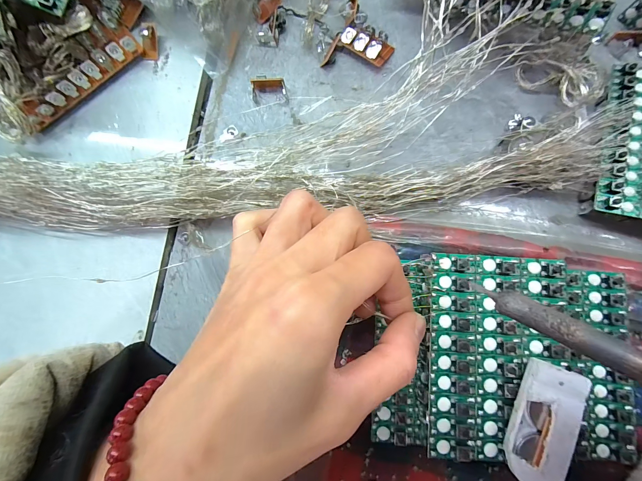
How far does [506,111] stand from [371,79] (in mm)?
91

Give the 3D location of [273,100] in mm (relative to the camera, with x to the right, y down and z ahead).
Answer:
(-32, -95, 192)

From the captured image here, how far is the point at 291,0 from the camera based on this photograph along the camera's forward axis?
0.199 meters

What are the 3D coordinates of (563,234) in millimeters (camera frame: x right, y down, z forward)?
(149, -4, 174)

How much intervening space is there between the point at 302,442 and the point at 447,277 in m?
0.097

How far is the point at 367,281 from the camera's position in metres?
0.100

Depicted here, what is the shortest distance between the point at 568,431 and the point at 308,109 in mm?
215

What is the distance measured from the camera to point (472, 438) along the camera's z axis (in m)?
0.132

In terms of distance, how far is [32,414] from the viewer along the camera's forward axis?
0.107 metres

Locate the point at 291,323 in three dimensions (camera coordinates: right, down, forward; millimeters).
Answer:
(-9, 25, 85)

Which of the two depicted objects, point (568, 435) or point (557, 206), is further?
point (557, 206)

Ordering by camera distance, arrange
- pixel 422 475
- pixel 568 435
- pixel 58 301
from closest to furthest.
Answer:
pixel 568 435 < pixel 422 475 < pixel 58 301

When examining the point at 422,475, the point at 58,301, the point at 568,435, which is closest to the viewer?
the point at 568,435

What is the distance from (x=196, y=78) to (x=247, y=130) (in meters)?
0.048

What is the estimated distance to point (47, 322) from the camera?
178mm

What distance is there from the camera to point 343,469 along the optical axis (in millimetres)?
159

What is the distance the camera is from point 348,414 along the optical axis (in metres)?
0.095

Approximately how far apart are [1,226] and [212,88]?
0.543ft

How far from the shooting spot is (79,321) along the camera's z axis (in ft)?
0.583

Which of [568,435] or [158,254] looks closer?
[568,435]

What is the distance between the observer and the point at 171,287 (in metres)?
0.179

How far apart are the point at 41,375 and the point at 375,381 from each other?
0.133m
